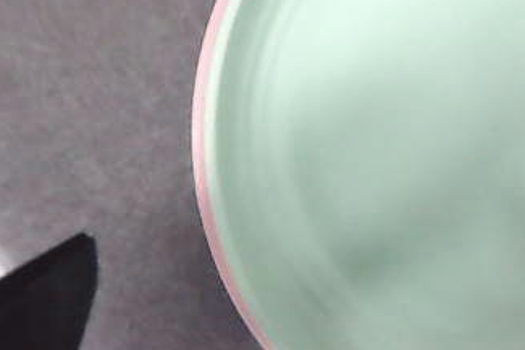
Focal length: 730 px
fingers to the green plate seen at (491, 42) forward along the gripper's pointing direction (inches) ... 5.3
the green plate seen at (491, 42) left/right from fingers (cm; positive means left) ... -5.0
